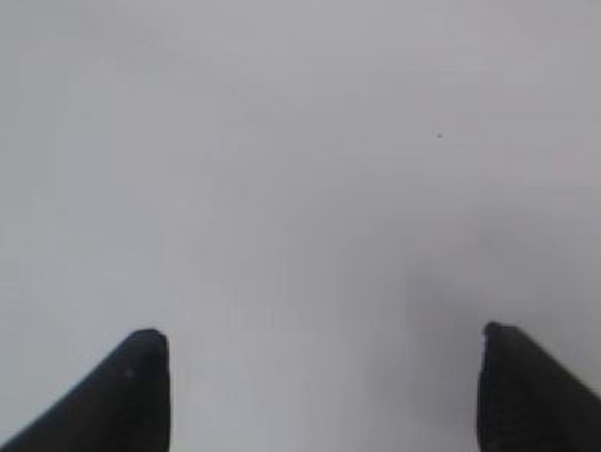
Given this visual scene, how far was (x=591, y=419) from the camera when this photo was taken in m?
0.090

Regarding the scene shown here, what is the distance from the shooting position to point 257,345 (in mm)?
339

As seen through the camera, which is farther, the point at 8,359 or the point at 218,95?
the point at 8,359

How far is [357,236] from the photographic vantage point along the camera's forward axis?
32.2cm

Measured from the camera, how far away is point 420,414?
335 millimetres

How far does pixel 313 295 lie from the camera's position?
13.01 inches

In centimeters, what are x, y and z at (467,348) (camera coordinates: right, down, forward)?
(7.3, 5.3, 32.6)

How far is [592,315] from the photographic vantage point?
315 millimetres

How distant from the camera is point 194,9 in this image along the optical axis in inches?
12.30

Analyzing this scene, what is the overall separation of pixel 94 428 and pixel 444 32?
0.817 ft

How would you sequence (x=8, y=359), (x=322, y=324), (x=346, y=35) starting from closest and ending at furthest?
(x=346, y=35), (x=322, y=324), (x=8, y=359)

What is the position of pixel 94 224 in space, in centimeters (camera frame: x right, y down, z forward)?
(-9.3, -0.1, 33.8)

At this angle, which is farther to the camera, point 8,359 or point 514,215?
point 8,359

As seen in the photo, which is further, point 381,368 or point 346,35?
point 381,368

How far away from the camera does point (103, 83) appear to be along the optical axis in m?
0.325

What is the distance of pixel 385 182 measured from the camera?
1.035 ft

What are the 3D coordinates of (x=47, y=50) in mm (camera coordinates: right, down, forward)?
(-111, -77, 325)

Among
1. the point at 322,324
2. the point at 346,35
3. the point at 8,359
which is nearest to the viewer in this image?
the point at 346,35

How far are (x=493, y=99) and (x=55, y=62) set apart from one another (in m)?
0.189

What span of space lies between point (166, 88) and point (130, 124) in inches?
0.91

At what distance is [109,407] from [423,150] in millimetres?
237

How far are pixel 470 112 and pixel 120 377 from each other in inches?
9.24

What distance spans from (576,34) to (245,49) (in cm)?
13.5
